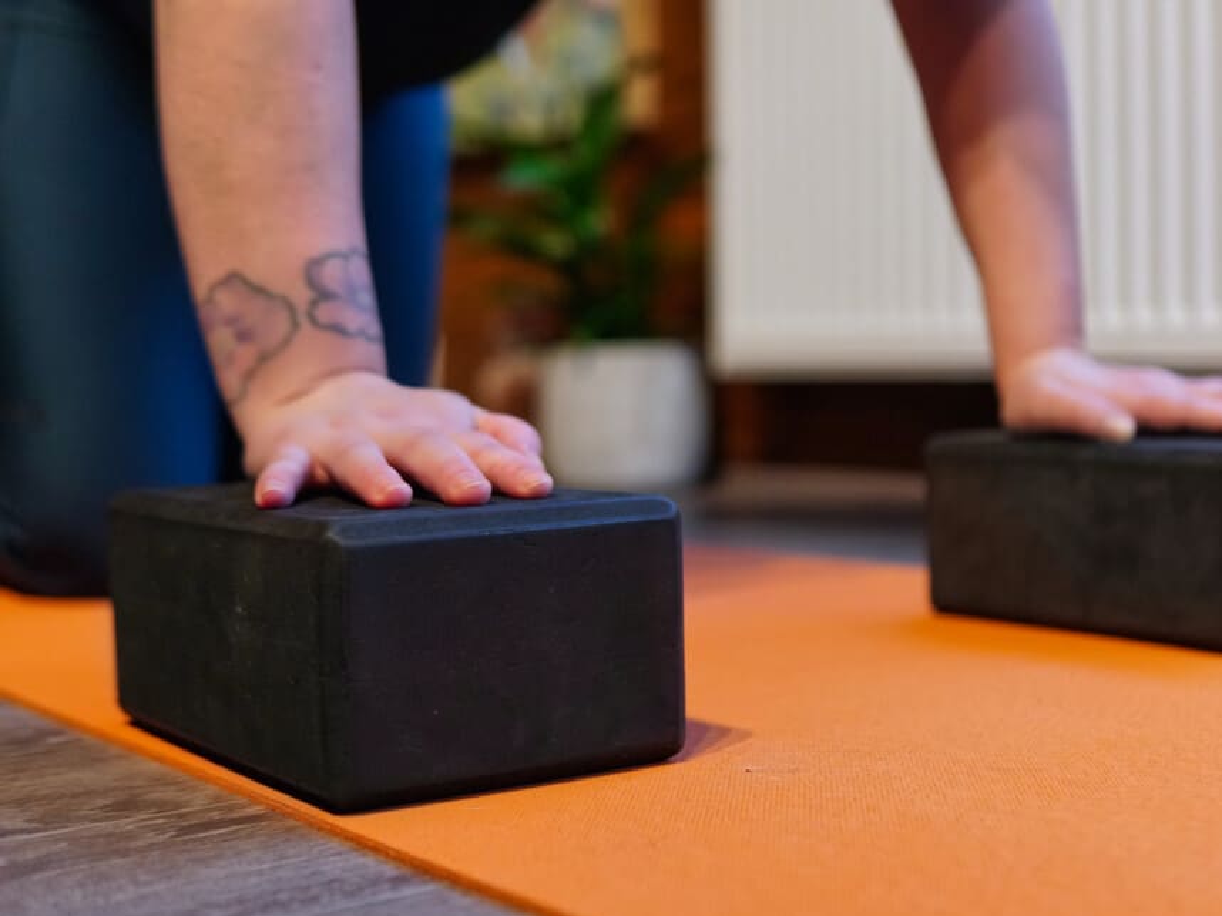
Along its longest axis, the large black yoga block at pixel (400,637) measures 0.2 m.
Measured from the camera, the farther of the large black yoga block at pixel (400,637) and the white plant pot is the white plant pot.
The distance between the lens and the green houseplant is 2.6 m.
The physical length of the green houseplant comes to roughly 0.4 m.
